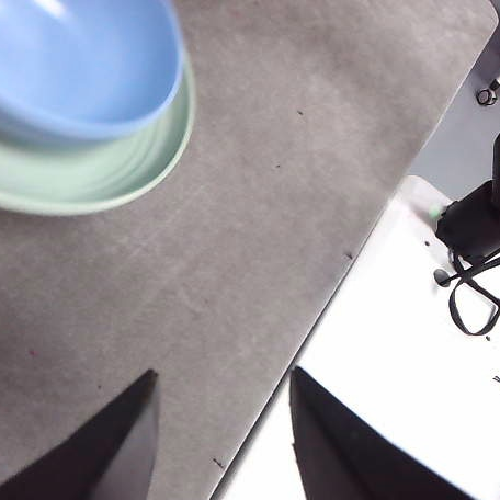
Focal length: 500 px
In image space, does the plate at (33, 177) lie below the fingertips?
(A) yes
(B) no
(B) no
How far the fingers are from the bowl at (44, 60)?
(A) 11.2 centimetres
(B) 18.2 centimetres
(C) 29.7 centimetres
(C) 29.7 centimetres
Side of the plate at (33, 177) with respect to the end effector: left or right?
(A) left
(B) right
(A) left
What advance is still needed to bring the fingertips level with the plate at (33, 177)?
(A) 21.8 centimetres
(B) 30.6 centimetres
(A) 21.8 centimetres
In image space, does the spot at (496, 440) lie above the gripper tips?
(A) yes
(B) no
(B) no
